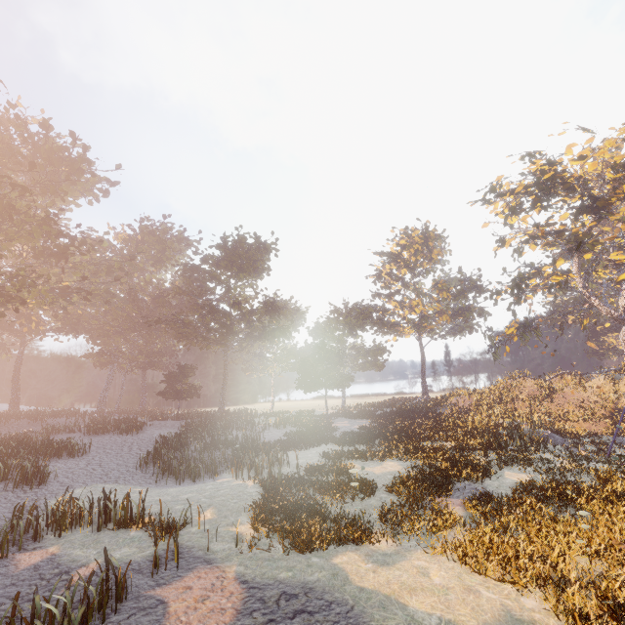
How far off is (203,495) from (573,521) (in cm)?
1415

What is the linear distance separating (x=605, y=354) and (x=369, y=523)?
234ft

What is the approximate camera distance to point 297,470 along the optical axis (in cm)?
1670

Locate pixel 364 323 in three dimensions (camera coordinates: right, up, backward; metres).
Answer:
(9.56, -2.06, -57.19)

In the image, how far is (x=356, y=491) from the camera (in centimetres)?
1393

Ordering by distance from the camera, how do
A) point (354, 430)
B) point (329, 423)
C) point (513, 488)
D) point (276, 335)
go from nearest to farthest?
point (513, 488) → point (354, 430) → point (329, 423) → point (276, 335)

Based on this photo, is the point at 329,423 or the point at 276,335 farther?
the point at 276,335

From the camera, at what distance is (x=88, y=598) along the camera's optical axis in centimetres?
704

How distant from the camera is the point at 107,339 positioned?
5269 centimetres

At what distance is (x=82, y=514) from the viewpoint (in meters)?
11.7

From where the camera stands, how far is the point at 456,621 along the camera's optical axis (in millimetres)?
6457

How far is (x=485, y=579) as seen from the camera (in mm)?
7734

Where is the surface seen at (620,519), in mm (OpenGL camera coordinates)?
(10152, -6806, -10297)

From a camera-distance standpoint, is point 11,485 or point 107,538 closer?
point 107,538

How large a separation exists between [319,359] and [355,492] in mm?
21749

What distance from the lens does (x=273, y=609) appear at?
702 cm

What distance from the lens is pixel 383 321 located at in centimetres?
5372

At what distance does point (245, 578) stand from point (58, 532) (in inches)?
323

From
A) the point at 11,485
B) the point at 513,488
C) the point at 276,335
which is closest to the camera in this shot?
the point at 513,488

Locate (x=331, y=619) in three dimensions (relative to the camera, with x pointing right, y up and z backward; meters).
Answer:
(0.41, -6.55, -6.66)

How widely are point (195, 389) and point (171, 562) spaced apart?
39.1m

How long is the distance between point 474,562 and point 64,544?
1270 centimetres

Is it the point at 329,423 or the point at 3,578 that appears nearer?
the point at 3,578
